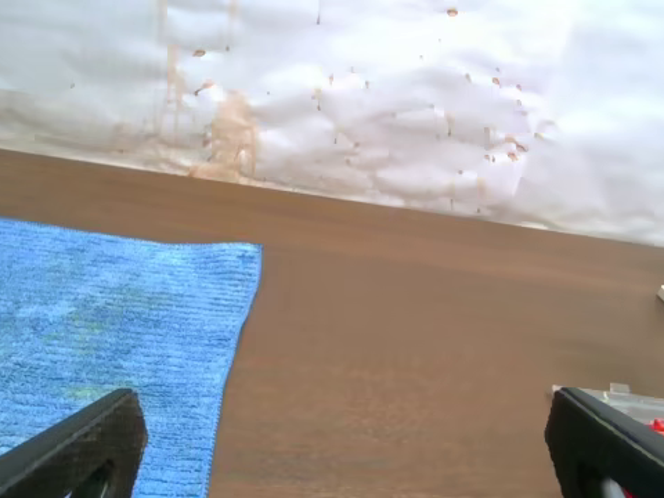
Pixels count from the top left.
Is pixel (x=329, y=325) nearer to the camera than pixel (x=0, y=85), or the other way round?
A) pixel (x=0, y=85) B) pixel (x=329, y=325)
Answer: B)
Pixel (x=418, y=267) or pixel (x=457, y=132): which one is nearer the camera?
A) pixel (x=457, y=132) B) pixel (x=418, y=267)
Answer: B)
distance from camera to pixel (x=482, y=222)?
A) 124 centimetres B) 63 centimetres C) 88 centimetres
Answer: B)
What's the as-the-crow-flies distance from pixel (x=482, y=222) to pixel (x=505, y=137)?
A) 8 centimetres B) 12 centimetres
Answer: B)
